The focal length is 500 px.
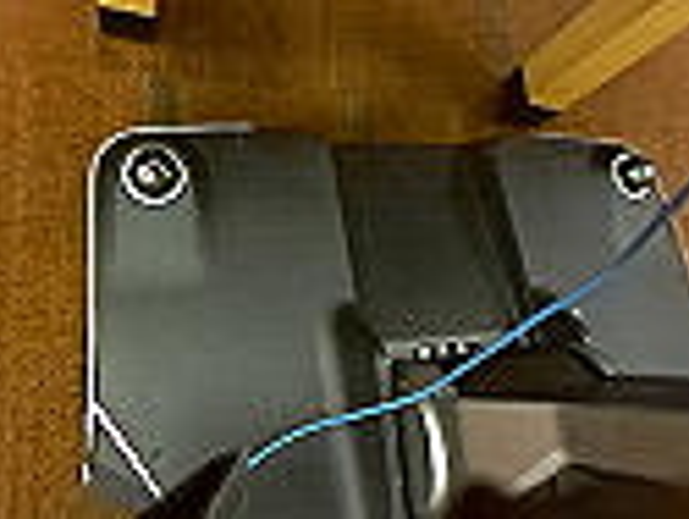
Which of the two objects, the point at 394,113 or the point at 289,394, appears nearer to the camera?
the point at 289,394

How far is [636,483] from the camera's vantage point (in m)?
0.241

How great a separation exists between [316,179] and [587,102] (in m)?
0.798

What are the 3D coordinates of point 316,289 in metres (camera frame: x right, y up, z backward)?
(-0.026, -0.027, -0.452)

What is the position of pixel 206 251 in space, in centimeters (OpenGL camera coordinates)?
(-12.3, 0.7, -43.9)

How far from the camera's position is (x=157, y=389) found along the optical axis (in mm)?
396

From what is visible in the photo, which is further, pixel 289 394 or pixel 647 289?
pixel 647 289

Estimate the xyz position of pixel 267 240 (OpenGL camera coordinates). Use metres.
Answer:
(-0.072, 0.018, -0.457)

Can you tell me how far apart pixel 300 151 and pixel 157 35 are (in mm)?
444

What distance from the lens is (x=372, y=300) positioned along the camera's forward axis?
0.500m

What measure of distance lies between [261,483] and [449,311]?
245 mm

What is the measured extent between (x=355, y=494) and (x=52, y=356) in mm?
460

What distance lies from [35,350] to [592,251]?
0.696 metres

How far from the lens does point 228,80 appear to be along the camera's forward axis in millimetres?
795

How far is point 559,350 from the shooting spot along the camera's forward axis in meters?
0.459

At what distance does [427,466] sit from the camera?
0.359 m

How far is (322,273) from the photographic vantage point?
0.459 metres

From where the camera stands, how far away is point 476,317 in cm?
52.0

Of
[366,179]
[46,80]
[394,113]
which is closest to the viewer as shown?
[366,179]

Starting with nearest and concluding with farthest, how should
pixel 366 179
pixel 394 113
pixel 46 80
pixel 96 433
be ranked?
1. pixel 96 433
2. pixel 366 179
3. pixel 46 80
4. pixel 394 113

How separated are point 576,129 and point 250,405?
0.895 metres

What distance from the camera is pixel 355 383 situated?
1.367 ft

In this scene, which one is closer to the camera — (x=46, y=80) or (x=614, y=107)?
(x=46, y=80)
